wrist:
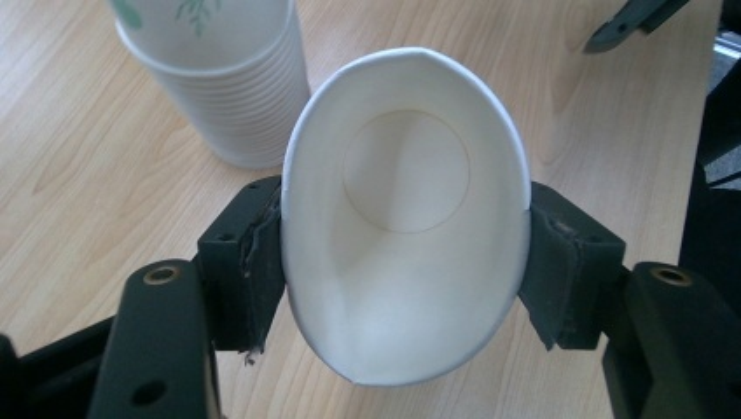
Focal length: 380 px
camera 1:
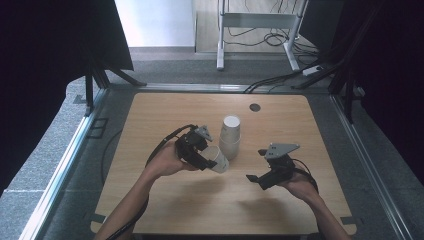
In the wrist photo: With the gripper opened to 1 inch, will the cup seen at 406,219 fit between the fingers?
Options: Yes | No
No
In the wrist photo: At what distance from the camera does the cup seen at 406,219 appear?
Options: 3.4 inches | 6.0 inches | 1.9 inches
6.0 inches
